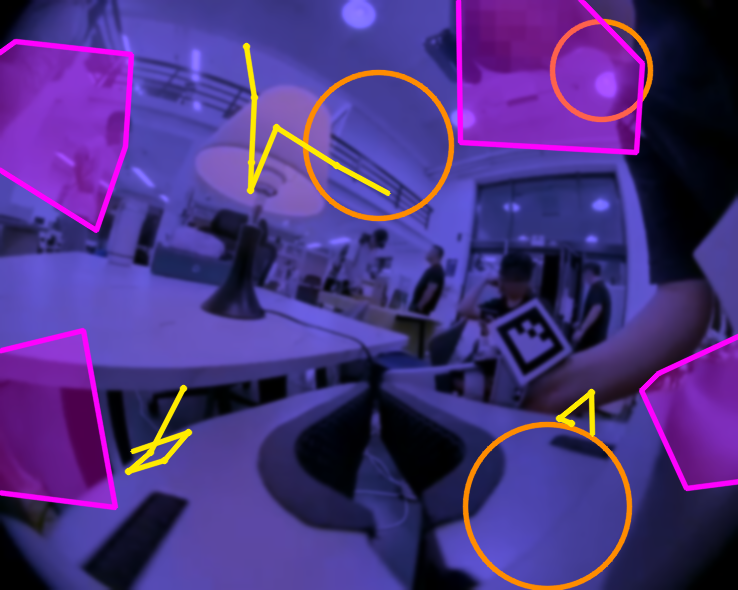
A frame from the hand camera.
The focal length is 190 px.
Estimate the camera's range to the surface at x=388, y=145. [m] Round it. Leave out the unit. 3.8
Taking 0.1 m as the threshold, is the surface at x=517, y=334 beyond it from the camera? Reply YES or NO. YES
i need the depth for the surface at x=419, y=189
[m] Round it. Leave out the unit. 4.6
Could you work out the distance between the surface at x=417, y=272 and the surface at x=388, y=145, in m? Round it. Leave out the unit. 3.2
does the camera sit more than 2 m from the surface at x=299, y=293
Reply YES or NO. YES
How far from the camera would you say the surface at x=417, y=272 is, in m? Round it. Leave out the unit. 4.8
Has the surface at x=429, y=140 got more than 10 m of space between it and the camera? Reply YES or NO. NO
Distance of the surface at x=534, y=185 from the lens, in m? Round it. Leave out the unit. 3.1
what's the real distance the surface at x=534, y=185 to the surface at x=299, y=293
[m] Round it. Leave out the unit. 5.5
